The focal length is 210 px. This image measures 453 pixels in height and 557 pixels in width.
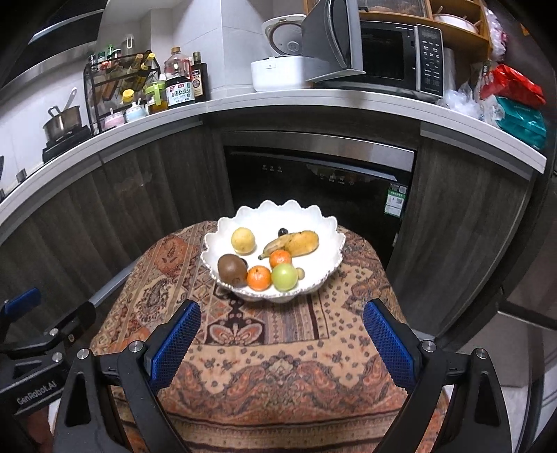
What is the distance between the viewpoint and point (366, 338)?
1.002ft

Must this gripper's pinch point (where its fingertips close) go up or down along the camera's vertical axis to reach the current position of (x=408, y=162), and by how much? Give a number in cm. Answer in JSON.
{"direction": "up", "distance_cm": 21.3}

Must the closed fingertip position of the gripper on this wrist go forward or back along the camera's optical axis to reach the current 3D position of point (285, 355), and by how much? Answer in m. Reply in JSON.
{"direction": "forward", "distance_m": 0.169}

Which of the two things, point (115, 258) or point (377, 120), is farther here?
point (115, 258)

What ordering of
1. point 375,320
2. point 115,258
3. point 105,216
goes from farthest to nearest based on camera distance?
point 115,258 → point 105,216 → point 375,320

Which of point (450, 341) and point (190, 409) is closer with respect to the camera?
point (190, 409)

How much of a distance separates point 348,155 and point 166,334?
51.7 centimetres

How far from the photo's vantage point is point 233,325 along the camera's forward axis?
34.7 centimetres

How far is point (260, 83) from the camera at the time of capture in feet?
2.302

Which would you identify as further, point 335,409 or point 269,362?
point 269,362

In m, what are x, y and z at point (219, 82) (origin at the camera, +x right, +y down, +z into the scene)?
(-0.260, -0.657, 0.693)

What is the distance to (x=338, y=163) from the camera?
0.515 meters

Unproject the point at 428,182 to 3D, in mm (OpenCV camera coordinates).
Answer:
(340, -134, 401)

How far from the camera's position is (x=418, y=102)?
0.964ft

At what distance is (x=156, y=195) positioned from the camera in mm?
568

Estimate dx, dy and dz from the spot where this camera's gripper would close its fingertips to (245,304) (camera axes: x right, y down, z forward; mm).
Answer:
(-67, 83, 253)

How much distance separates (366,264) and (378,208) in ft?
0.559

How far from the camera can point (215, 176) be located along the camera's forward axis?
756 mm

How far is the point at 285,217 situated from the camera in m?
0.527

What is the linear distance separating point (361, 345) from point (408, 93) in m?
0.711

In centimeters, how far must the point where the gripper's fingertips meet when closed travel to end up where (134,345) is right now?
8.9

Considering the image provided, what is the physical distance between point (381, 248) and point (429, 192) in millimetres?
222

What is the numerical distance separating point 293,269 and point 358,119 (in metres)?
0.363

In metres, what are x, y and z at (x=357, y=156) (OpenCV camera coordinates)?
(0.182, -0.202, 0.467)

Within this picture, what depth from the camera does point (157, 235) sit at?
24.15 inches

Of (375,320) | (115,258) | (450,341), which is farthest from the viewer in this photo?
(450,341)

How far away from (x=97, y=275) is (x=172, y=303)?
321mm
